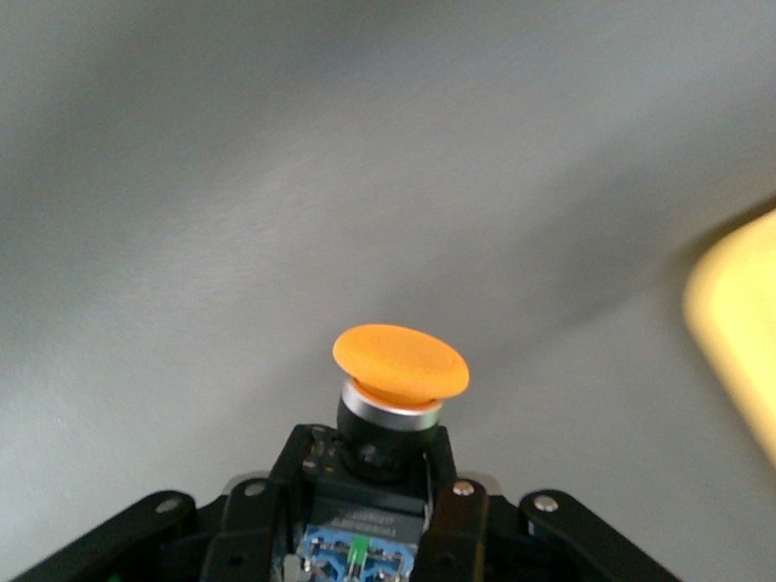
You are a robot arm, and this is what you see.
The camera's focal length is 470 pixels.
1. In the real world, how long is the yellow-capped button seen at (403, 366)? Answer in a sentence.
I make the yellow-capped button seen at (403, 366) about 3.8 cm.
